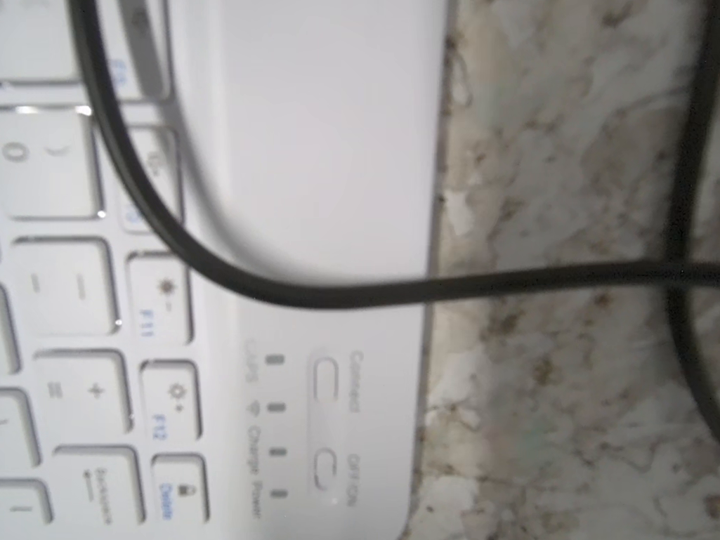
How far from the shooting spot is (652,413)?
0.089 metres

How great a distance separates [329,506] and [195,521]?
0.024 m

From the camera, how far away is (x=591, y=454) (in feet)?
0.295

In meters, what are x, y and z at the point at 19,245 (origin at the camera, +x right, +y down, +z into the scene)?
(-0.050, -0.003, 0.064)

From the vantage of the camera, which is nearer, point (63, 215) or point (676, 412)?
point (63, 215)

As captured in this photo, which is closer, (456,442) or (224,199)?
(224,199)

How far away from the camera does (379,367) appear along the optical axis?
0.074 metres

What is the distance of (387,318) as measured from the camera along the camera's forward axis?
7.3 cm

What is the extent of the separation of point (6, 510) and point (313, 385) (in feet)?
0.196

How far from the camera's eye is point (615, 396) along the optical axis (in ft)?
0.288

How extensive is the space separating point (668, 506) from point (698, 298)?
0.039 m

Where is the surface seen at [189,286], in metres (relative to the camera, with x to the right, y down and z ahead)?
(-0.026, 0.002, 0.069)

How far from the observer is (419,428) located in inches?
3.34

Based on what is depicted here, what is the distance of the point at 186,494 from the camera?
0.247 feet

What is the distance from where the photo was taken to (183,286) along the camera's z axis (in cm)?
6.8

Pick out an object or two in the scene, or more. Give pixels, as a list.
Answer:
- black cable [280,287]

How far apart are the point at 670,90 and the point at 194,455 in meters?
0.089
